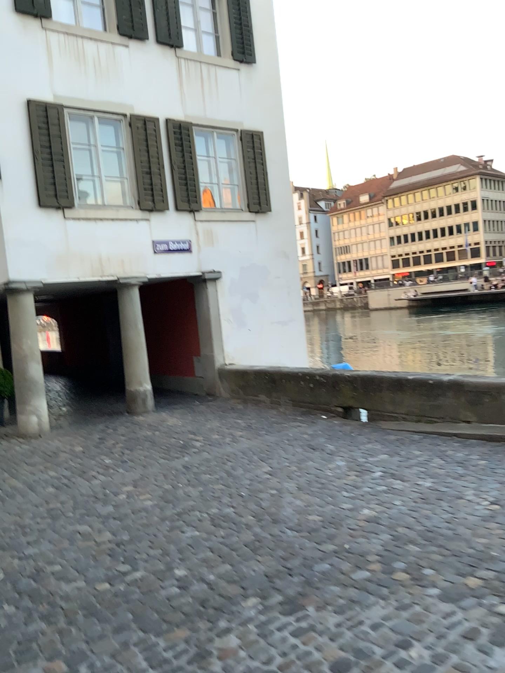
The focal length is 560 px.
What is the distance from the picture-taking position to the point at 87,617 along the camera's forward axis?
2846 millimetres

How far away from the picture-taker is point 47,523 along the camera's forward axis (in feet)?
14.1

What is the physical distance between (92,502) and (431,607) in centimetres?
301

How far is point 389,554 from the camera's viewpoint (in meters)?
3.27

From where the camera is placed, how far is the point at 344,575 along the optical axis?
3.06 metres

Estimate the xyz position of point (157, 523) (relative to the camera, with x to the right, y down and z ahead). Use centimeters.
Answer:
(-69, 143, 410)

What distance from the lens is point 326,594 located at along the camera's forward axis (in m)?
2.88

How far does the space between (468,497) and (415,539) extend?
2.88ft

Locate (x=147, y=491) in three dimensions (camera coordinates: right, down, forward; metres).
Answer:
(-0.90, 1.41, 4.83)

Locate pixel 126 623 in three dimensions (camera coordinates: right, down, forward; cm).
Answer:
(-62, 146, 277)

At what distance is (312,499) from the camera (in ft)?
14.1

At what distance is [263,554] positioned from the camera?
11.2 feet

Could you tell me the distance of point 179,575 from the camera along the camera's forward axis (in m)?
3.22

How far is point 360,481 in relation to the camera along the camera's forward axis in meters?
4.66
